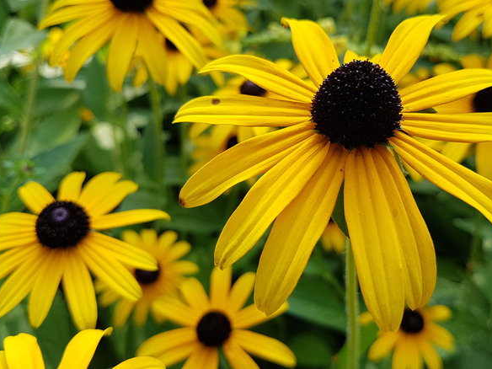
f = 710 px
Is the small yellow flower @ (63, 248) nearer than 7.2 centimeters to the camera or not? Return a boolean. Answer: false
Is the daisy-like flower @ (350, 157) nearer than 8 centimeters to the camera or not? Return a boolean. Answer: false
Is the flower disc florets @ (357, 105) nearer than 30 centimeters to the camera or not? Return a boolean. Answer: true
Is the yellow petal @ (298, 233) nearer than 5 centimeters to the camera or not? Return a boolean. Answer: false
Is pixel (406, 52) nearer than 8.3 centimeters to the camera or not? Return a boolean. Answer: false
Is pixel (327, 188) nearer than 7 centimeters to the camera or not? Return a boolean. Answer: false
